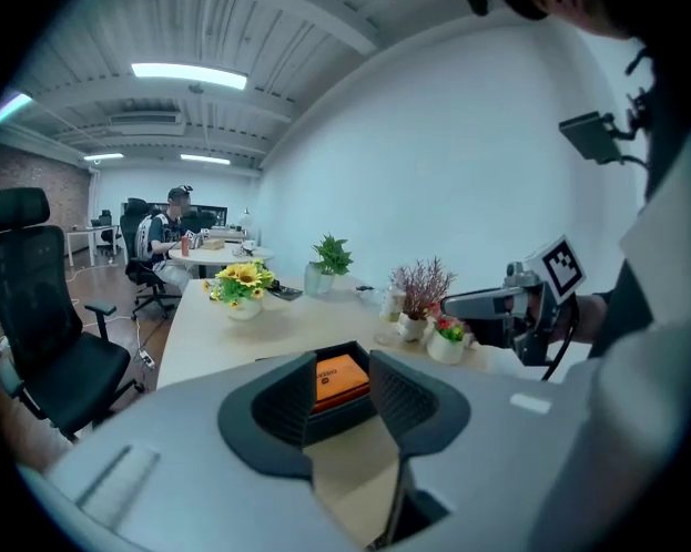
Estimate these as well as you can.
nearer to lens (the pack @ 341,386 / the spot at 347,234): The pack @ 341,386.
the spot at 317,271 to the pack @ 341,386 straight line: 58.8 cm.
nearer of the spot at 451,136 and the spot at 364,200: The spot at 451,136.
